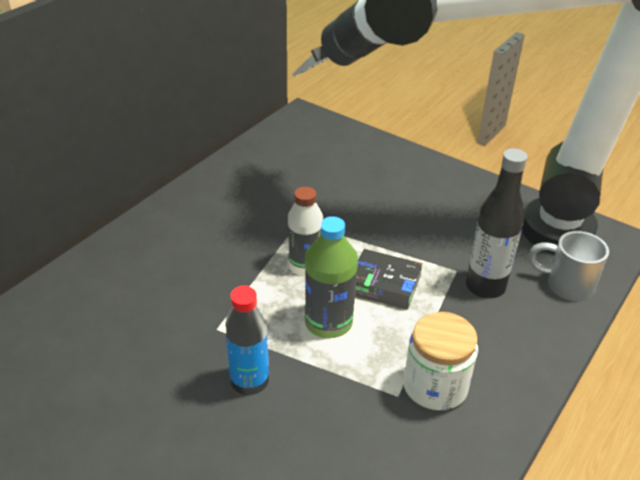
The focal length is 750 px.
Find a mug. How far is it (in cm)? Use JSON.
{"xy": [570, 270], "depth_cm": 105.6}
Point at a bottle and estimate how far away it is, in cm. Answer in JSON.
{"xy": [330, 281], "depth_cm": 95.1}
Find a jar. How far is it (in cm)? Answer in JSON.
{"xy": [440, 360], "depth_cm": 87.2}
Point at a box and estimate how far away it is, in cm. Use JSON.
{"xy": [387, 278], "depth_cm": 107.3}
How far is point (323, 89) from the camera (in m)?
3.155
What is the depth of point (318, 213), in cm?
106.1
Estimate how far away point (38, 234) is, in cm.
113.2
